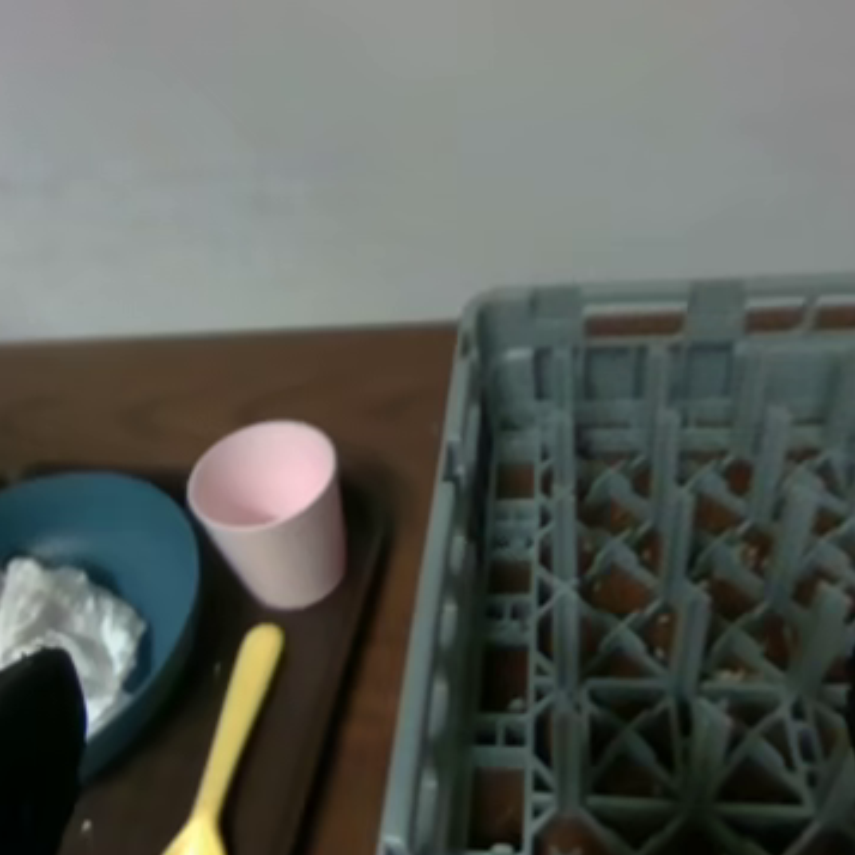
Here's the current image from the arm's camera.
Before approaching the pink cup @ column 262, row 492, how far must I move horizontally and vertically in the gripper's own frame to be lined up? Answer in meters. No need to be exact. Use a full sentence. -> In the tool frame, pointing the fingers straight at the pink cup @ column 262, row 492 calls for a shift of 0.10 m to the left and 0.14 m down.
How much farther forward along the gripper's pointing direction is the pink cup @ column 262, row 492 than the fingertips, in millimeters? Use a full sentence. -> Along the gripper's pointing direction, the pink cup @ column 262, row 492 lies ahead of the fingertips by 301 mm.
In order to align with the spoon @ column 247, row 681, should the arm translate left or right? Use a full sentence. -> Relative to the end effector, the spoon @ column 247, row 681 falls on the left.
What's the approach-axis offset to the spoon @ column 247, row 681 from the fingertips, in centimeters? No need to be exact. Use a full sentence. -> Along the tool axis, the spoon @ column 247, row 681 sits beyond the tool tip by 24 cm.
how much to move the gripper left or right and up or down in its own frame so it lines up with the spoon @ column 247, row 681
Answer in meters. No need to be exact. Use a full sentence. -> The alignment correction needed for the spoon @ column 247, row 681 in the gripper's own frame is 0.10 m to the left and 0.21 m down.
